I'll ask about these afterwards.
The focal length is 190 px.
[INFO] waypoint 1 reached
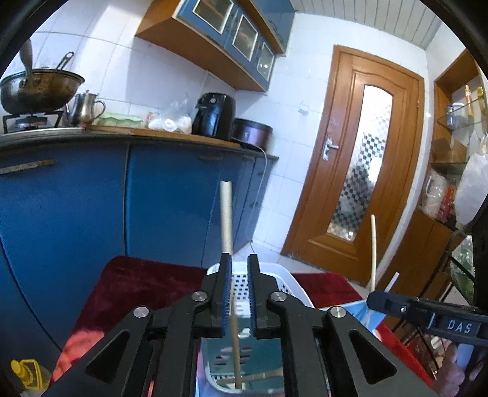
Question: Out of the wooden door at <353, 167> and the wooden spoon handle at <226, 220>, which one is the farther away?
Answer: the wooden door

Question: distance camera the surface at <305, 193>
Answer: 1.45 meters

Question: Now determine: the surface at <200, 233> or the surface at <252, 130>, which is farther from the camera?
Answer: the surface at <252, 130>

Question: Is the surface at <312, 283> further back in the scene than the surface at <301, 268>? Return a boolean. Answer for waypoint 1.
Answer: false

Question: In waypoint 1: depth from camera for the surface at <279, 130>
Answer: 1.47 meters

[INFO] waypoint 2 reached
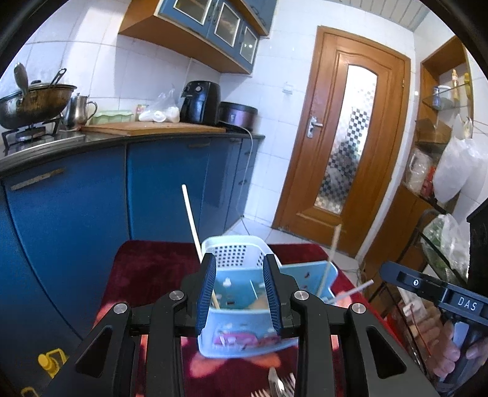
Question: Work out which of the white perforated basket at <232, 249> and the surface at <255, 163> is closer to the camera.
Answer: the white perforated basket at <232, 249>

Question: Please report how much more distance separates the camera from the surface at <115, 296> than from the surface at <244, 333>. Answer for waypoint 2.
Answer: 0.07 meters

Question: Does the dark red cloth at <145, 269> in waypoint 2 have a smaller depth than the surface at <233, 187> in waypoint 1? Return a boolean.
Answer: true

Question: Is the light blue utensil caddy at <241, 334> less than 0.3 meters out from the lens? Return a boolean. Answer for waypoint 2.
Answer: true

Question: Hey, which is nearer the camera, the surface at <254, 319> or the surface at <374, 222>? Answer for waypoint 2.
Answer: the surface at <254, 319>

